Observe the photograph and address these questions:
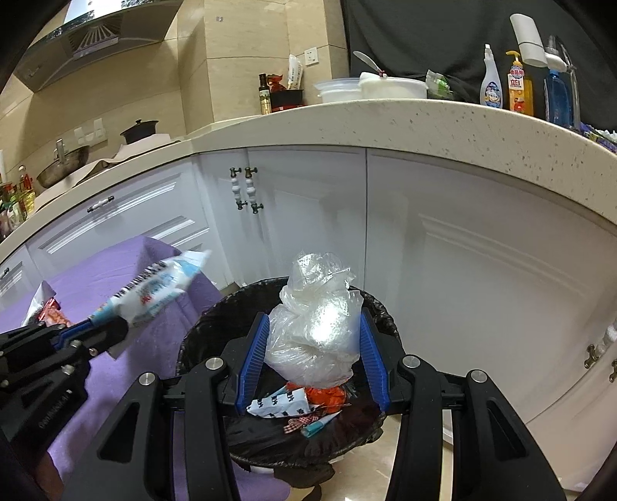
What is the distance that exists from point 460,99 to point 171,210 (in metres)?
1.105

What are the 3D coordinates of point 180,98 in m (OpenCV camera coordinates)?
(-0.782, -0.962, 1.000)

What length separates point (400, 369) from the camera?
0.072m

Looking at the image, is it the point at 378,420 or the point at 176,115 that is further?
the point at 176,115

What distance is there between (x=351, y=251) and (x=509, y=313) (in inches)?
10.90

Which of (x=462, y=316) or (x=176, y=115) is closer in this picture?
(x=462, y=316)

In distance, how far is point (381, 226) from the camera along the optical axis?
0.338m

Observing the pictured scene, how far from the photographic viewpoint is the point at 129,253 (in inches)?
13.70

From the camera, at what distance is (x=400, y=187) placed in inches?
11.15

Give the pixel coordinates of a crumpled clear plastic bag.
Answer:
(316, 320)

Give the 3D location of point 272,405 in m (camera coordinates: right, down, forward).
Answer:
(-0.058, 0.212, 0.296)

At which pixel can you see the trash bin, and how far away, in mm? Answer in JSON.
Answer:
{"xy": [382, 313], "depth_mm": 276}

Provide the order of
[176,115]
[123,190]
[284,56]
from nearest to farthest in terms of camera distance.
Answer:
[123,190] < [284,56] < [176,115]

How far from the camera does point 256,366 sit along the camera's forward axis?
0.086 meters

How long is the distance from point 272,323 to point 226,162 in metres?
0.632

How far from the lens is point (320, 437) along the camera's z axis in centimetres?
24.6

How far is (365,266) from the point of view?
15.81 inches

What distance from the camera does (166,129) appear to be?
3.391ft

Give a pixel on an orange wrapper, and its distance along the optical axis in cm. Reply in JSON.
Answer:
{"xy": [326, 397], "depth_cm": 30.4}

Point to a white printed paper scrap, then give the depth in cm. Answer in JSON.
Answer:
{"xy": [276, 404], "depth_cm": 29.6}

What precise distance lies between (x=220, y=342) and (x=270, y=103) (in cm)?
95.1
